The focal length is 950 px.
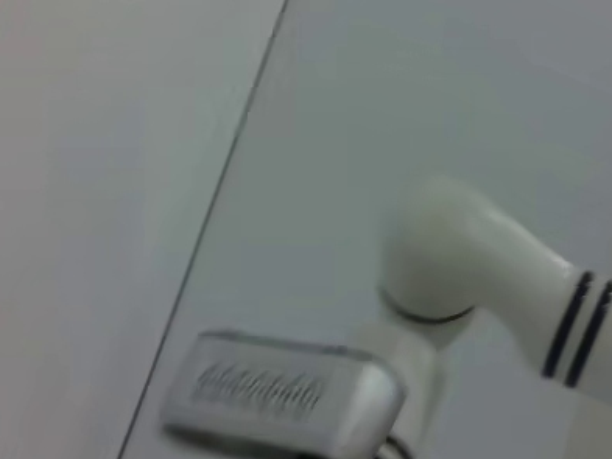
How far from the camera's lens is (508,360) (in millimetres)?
884

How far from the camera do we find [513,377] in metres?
0.88

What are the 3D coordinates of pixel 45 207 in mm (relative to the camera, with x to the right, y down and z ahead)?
(-193, -16, 714)

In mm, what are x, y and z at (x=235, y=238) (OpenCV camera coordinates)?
(-71, 9, 964)

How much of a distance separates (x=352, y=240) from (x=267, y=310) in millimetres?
110

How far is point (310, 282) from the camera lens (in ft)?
3.08

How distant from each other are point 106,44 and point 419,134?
13.92 inches

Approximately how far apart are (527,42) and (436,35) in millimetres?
93

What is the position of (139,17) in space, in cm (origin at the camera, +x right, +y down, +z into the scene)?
(-13.5, -17.2, 77.4)

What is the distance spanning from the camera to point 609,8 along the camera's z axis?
97.0 centimetres

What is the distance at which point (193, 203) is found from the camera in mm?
941

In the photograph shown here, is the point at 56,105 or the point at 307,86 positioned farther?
the point at 307,86

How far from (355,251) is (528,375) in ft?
0.67

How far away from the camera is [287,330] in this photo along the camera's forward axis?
3.054 ft

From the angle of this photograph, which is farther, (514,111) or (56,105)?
(514,111)

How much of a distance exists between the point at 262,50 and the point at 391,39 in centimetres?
13.7

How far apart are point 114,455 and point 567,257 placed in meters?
0.47

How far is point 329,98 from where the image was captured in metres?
0.99

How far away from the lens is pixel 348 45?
3.293 ft

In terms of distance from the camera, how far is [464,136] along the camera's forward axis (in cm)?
95.5
